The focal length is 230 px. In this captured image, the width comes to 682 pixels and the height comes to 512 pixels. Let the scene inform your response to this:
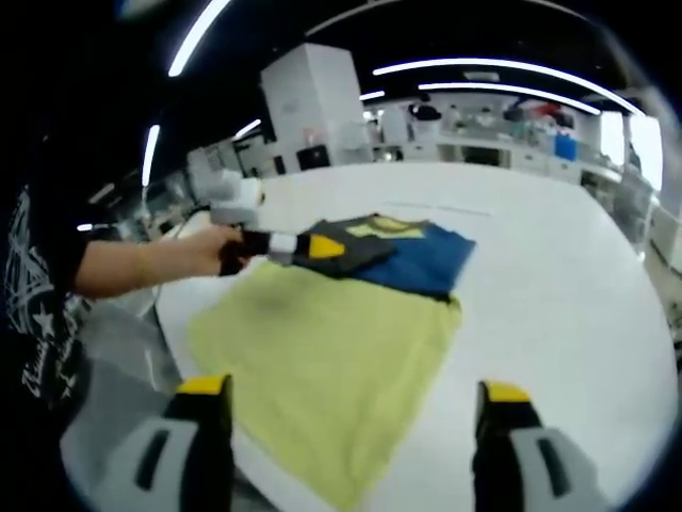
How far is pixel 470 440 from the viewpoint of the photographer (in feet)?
0.405

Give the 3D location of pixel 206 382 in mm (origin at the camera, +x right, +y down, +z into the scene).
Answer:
(-68, 51, 81)

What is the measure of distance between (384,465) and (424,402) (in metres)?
0.065

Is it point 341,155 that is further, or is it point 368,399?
point 341,155

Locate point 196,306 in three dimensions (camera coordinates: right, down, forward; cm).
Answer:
(-30.6, 6.4, 37.1)

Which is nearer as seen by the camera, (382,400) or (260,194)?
(382,400)

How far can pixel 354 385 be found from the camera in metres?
0.194

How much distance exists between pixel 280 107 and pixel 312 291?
3.512 meters

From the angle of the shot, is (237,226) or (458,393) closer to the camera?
(458,393)

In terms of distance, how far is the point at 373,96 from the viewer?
4.229 meters

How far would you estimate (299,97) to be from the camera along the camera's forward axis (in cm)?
233.8

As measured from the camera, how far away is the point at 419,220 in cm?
44.3

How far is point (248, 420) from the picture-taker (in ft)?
0.597

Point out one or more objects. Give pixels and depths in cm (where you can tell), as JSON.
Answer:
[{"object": "white table", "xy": [565, 299]}, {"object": "whole yellow template", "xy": [330, 357], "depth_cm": 22.5}]

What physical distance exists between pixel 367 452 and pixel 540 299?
25.7 cm

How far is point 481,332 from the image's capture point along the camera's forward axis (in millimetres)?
197

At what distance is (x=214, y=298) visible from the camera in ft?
1.228

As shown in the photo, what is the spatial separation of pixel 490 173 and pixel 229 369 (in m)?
0.968
